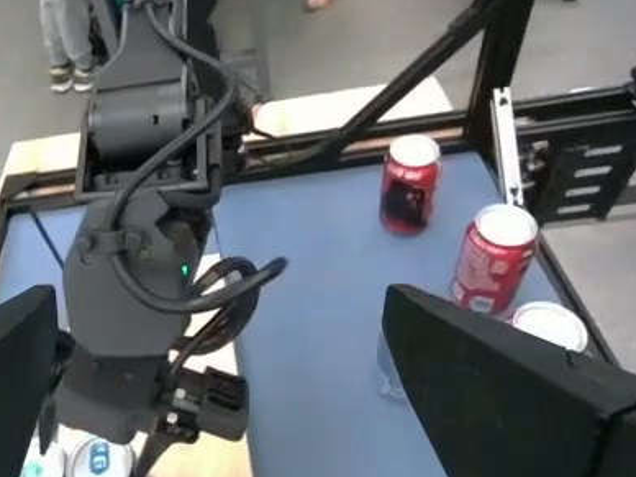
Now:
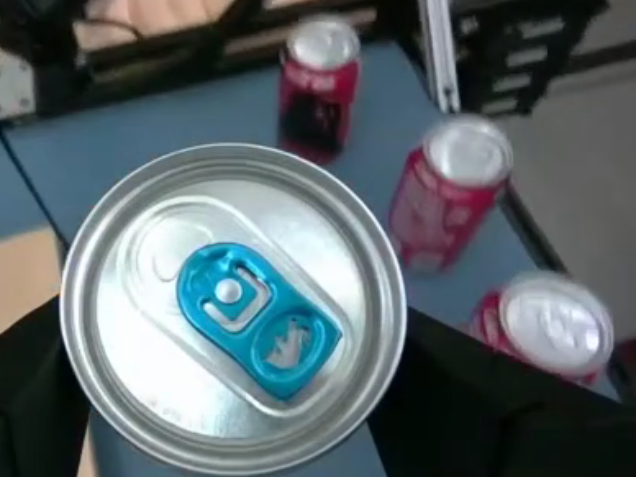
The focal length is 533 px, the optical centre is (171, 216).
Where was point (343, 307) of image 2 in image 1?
moved
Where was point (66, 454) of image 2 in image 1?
on the gripper
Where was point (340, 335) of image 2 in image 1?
moved
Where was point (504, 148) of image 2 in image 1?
[531, 222]
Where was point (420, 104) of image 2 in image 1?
[493, 198]
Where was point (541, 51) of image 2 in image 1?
[605, 168]
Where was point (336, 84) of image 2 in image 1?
[422, 177]
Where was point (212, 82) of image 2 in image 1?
[334, 171]
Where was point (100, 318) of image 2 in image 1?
moved
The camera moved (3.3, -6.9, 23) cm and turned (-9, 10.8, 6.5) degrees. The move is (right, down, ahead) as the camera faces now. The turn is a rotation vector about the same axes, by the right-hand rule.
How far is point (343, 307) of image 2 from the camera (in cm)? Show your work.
Match in image 1: it moved, so can't triangulate
Estimated depth: about 8.0 cm
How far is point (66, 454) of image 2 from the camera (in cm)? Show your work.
Match in image 1: it moves with the camera, so can't triangulate
Estimated depth: about 8.0 cm
